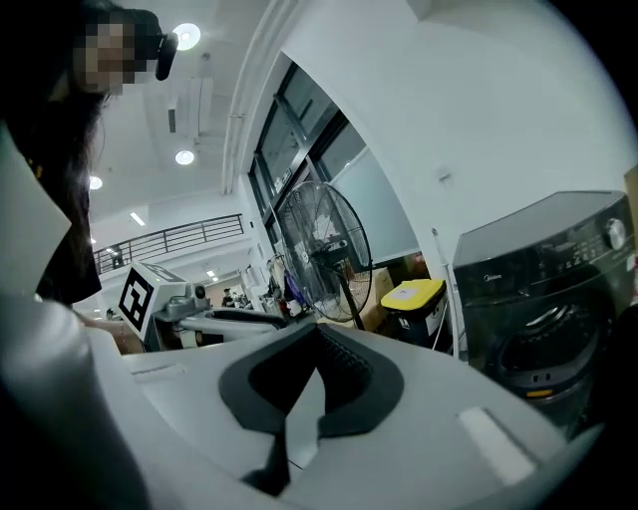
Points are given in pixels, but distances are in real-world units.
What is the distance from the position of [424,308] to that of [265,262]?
379.1 centimetres

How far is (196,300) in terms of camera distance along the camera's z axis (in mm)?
157

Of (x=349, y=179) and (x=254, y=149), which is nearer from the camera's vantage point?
(x=349, y=179)

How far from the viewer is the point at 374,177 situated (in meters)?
1.476

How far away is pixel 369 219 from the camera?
66.38 inches

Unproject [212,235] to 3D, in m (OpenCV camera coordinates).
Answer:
(-3.231, -0.518, 4.178)

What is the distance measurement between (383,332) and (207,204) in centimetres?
569.1

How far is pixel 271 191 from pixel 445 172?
3380 mm

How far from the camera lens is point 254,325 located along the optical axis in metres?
0.133

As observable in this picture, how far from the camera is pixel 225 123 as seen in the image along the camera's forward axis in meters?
2.790

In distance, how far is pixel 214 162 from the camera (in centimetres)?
370.6

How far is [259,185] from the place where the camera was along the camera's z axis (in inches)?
157.73

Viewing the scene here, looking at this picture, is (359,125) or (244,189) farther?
(244,189)

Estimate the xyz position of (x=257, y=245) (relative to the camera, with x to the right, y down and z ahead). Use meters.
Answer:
(-1.695, -0.190, 4.214)

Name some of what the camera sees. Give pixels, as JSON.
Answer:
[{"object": "round ceiling lamp", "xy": [183, 37]}]

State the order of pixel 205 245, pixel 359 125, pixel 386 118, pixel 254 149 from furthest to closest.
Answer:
pixel 205 245 → pixel 254 149 → pixel 359 125 → pixel 386 118

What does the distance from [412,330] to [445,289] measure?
36.3cm

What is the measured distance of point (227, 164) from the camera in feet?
12.212
